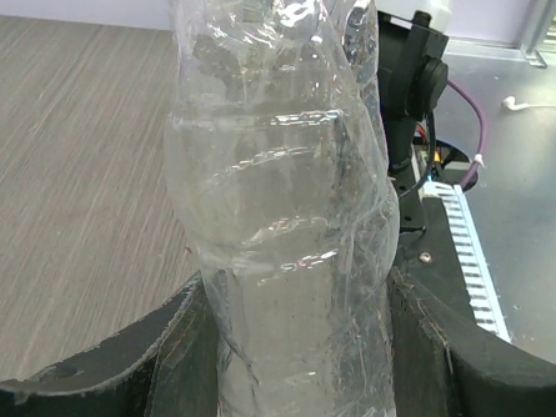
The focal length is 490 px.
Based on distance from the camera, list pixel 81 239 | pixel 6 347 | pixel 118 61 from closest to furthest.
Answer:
pixel 6 347
pixel 81 239
pixel 118 61

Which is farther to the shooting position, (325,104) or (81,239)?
(81,239)

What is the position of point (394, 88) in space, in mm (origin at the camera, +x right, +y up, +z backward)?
(89, 92, -371)

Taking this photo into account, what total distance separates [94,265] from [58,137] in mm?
173

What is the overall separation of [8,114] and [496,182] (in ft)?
1.612

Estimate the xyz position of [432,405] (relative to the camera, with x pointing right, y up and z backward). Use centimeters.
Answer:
(2.6, -3.4, -8.1)

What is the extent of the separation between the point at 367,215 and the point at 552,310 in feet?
1.069

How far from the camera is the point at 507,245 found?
1.334 ft

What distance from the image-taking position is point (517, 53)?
680mm

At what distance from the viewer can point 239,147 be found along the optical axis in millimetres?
92

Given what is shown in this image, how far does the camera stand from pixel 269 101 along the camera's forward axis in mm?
91

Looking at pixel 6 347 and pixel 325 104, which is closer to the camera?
pixel 325 104

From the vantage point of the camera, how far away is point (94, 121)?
51.2cm

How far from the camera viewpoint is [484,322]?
13.71 inches

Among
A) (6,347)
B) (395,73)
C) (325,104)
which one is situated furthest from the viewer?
(395,73)

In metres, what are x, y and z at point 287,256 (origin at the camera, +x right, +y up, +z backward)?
(0.002, -0.010, -0.097)

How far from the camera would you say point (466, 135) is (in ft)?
1.732

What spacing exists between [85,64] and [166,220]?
0.939 ft

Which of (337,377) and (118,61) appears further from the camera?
(118,61)

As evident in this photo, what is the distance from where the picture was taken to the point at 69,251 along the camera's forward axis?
0.386m

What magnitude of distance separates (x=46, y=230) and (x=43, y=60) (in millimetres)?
287

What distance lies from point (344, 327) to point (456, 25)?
0.695 meters

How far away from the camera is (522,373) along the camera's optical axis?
66mm
